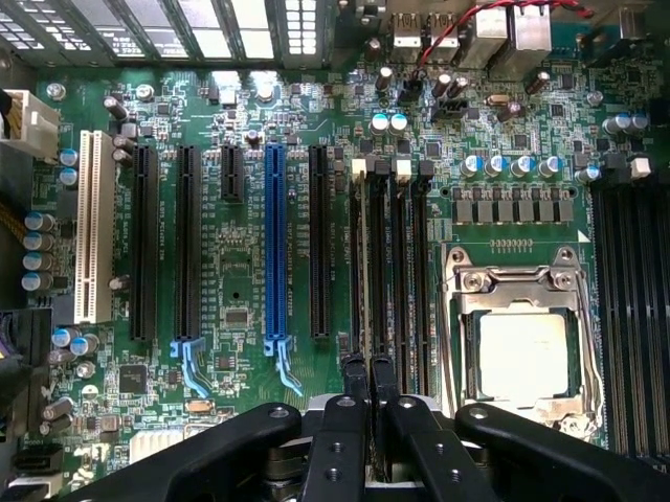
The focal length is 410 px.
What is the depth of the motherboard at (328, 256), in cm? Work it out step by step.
True span ≈ 27.2 cm
Endpoints: (24, 282), (593, 235)
Span in pixels = sqrt((593 - 24)^2 + (282 - 235)^2) = 571 px
Distance = focal length * true span / span in pixels = 410 * 27.2 / 571 = 19.5 cm
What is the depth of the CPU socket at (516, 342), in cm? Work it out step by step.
True span ≈ 7.6 cm
Endpoints: (440, 341), (593, 343)
Span in pixels = sqrt((593 - 440)^2 + (343 - 341)^2) = 153 px
Distance = focal length * true span / span in pixels = 410 * 7.6 / 153 = 20.4 cm
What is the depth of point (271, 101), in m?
0.204
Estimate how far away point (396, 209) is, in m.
0.200
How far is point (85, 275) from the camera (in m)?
0.178
